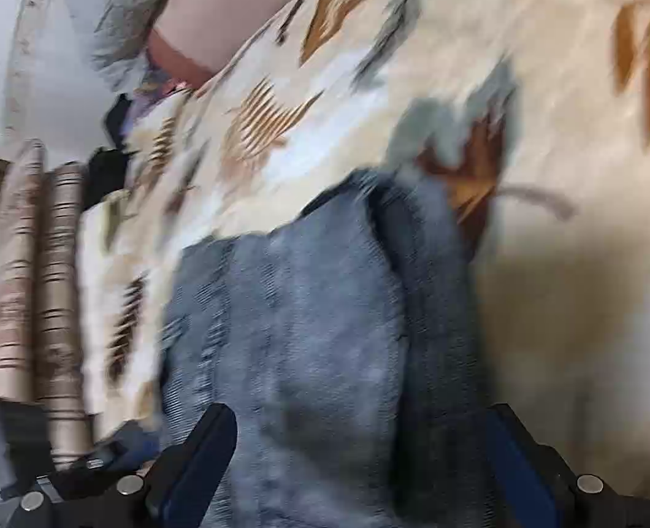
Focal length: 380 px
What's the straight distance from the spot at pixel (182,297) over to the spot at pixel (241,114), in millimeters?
Roughly 248 mm.
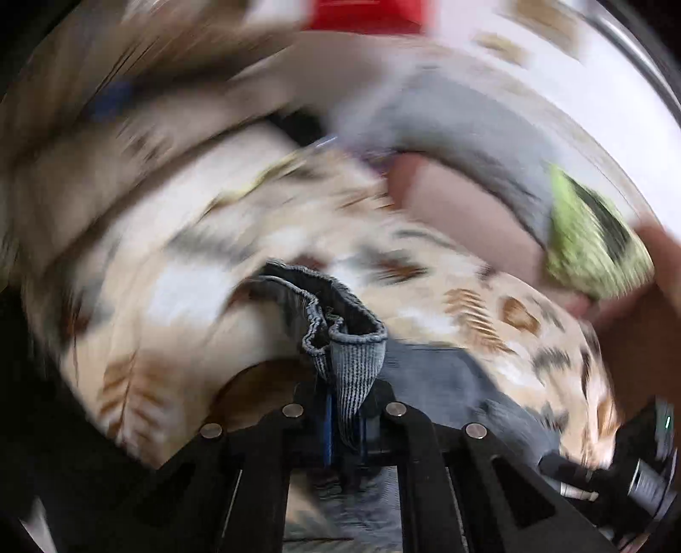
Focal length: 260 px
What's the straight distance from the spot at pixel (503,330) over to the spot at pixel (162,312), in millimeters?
Roughly 539 mm.
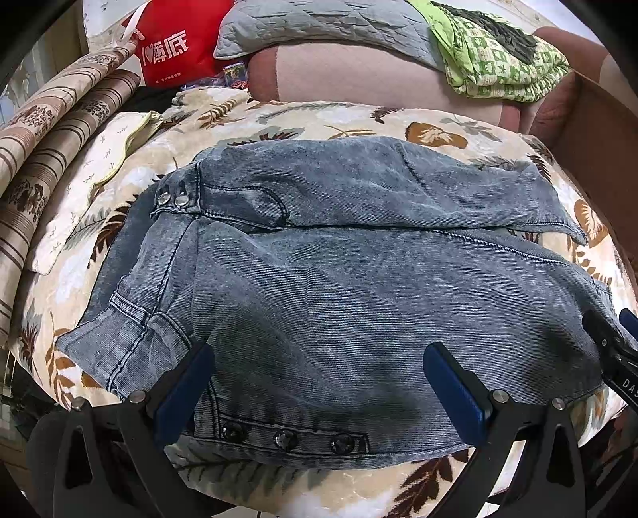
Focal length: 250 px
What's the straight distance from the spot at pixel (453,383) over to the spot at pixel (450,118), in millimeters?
Roughly 618 mm.
